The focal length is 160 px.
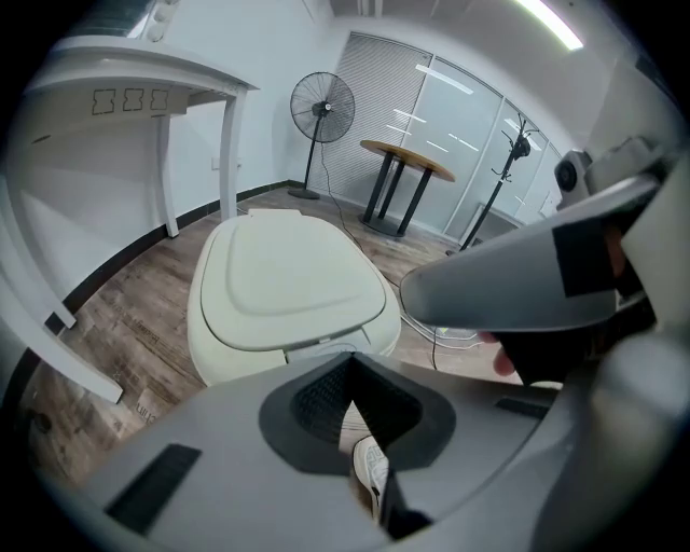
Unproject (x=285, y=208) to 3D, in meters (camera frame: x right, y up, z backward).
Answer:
(-0.576, 0.598, -1.353)

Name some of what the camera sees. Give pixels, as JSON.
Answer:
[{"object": "shoe", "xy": [372, 469]}, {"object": "trash bin", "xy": [214, 348]}]

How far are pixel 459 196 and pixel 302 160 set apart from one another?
7.339 ft

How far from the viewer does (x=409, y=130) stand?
1554 mm

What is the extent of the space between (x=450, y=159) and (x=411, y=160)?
107.7 cm

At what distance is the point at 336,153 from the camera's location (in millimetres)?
1813

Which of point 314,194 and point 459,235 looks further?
point 459,235

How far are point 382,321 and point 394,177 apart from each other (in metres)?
1.959

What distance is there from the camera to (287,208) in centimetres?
137.1

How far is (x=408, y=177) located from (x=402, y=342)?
2111mm

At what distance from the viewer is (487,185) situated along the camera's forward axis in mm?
1752

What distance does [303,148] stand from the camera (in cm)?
176.3

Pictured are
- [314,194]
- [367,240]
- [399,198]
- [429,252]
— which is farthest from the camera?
[399,198]

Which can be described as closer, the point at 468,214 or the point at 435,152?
the point at 435,152

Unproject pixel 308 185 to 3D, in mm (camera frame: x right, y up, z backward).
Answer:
(-563, 1245, -2079)

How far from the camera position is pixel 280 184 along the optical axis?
6.141ft

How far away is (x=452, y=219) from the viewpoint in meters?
2.136

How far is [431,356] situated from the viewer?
619mm
